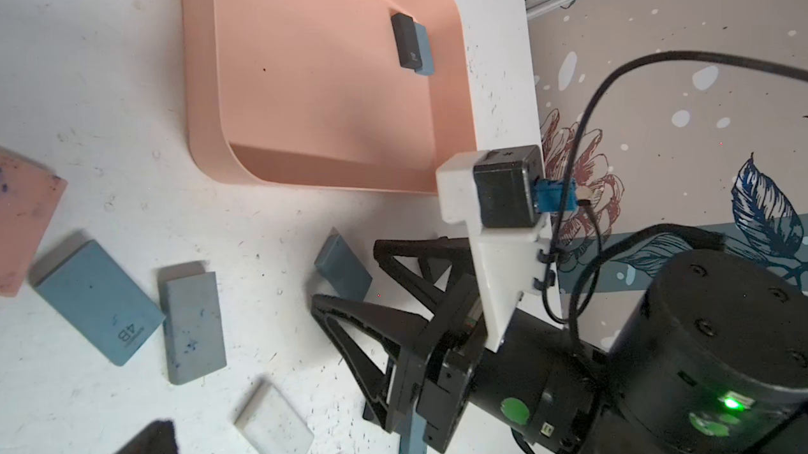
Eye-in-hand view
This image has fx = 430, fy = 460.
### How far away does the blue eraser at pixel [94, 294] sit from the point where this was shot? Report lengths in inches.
6.7 inches

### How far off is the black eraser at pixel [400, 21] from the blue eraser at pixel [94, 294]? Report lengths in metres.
0.313 metres

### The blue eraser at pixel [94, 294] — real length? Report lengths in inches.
1.7 inches

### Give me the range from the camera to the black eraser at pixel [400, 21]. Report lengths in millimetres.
388 millimetres

